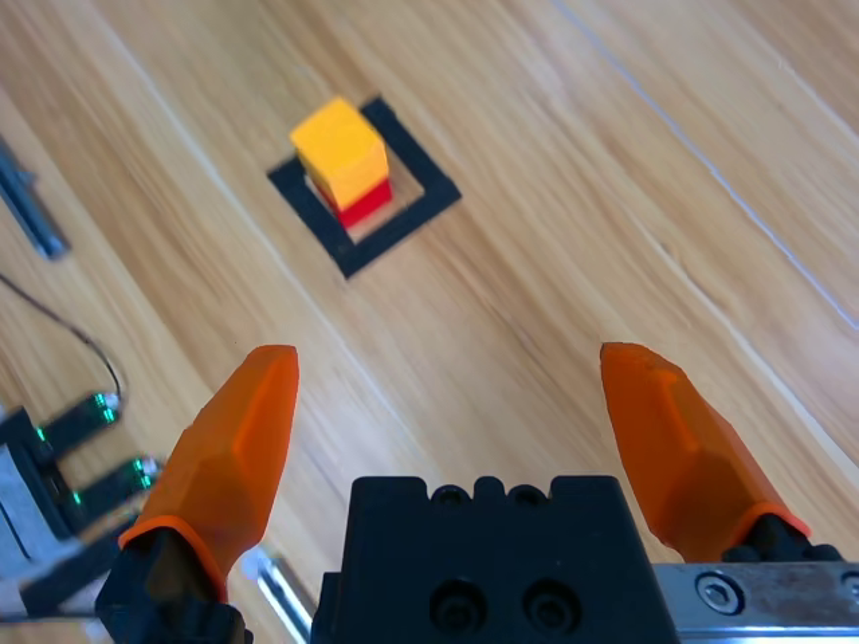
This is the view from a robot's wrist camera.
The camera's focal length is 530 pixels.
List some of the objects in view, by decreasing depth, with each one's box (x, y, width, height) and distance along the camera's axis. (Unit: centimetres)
- black square frame: [268, 97, 194, 182]; 37.6 cm
- orange cube: [290, 98, 99, 113]; 29.7 cm

